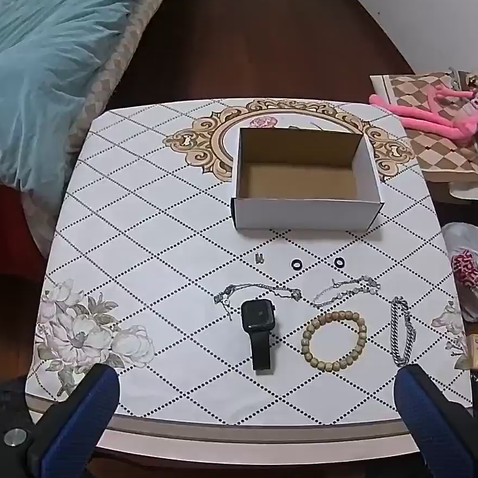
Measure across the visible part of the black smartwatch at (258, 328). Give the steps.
True span ≈ 7.5 cm
Edges: (257, 299), (260, 370)
Span in pixels = √((260 − 257)² + (370 − 299)²) = 71 px
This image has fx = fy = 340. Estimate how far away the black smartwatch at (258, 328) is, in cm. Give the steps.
Distance from the camera = focal length × true span / span in pixels = 340 × 7.5 / 71 = 35.9 cm
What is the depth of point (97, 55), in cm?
53.3
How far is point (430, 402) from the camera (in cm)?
8.3
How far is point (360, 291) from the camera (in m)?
0.401
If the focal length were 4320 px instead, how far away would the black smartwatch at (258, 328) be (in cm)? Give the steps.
Distance from the camera = focal length × true span / span in pixels = 4320 × 7.5 / 71 = 456.3 cm
